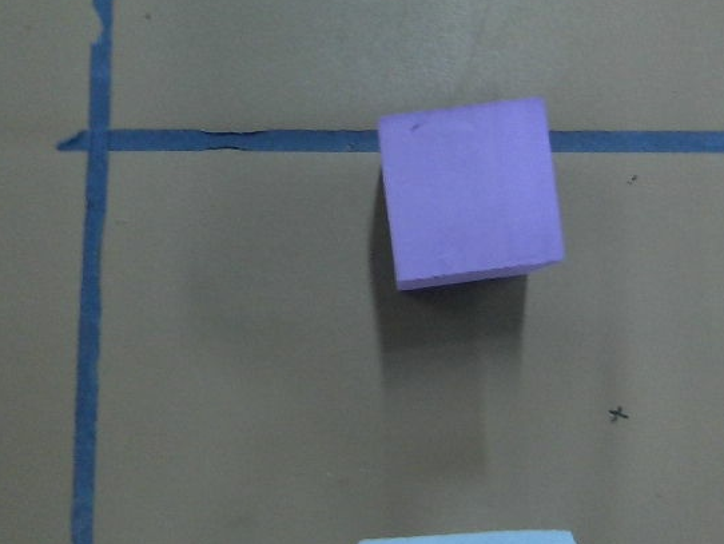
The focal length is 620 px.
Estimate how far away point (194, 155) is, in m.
0.277
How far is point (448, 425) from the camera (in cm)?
27.5
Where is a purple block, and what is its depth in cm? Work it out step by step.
Location: (469, 170)
Edge pixels: (388, 203), (555, 182)
Apparent size = √((555 − 388)² + (203 − 182)²) = 168 px
Real size ≈ 6.0 cm
Depth = focal length × real size / apparent size = 620 × 6.0 / 168 = 22.1 cm
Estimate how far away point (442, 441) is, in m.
0.275
